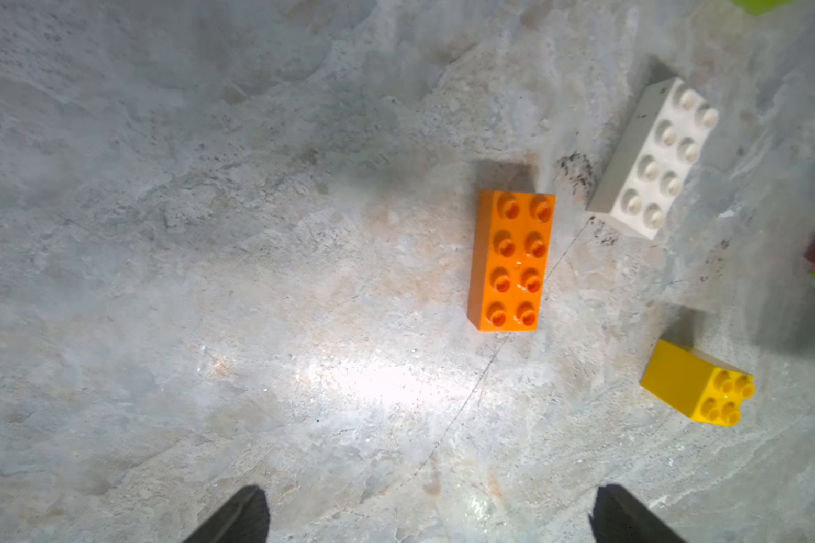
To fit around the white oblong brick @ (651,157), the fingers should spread 4 centimeters.
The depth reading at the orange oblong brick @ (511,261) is 17 centimeters.
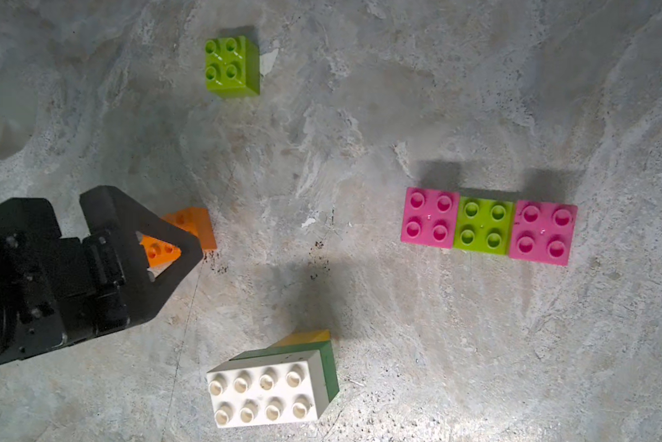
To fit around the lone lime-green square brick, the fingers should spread 4 centimeters.
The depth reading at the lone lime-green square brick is 25 centimeters.
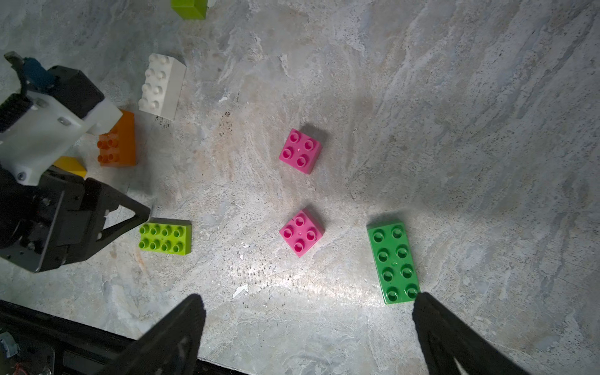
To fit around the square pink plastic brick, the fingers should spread 3 centimeters.
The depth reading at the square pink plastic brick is 20 centimeters.
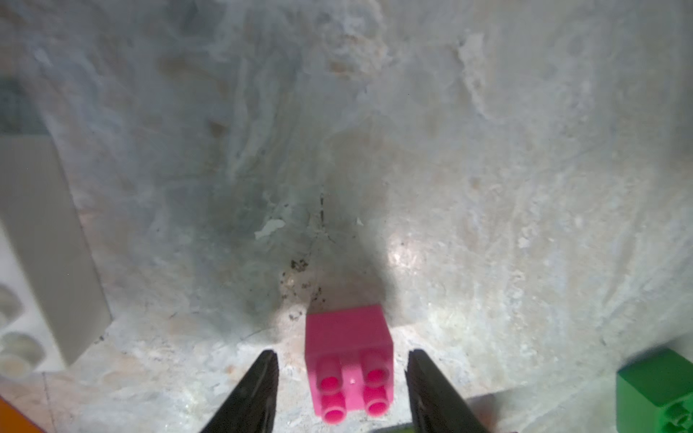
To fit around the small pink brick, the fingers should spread 3 centimeters.
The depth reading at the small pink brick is 9 centimeters.
